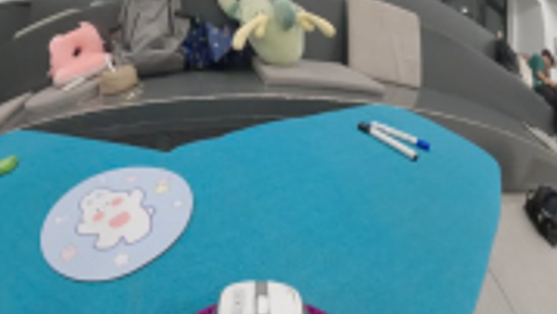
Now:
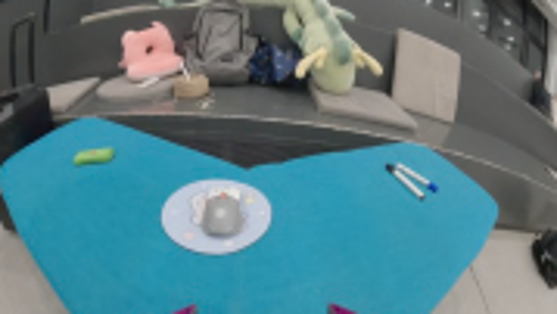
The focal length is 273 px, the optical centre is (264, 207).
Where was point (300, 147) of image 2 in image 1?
[246, 126]
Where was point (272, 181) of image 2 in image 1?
[199, 161]
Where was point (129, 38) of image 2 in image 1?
[56, 43]
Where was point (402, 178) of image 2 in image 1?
[383, 137]
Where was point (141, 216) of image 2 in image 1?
[22, 232]
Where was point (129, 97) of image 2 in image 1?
[52, 103]
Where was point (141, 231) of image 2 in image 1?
[18, 254]
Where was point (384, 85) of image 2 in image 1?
[338, 55]
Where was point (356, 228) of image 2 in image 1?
[333, 207]
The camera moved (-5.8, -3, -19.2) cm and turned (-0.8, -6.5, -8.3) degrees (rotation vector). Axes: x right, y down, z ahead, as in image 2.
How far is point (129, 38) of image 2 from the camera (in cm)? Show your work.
In image 1: (56, 43)
Lens distortion: too large to triangulate
Depth ≈ 100.8 cm
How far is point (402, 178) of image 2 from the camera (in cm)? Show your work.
In image 1: (383, 137)
Lens distortion: too large to triangulate
Depth ≈ 65.7 cm
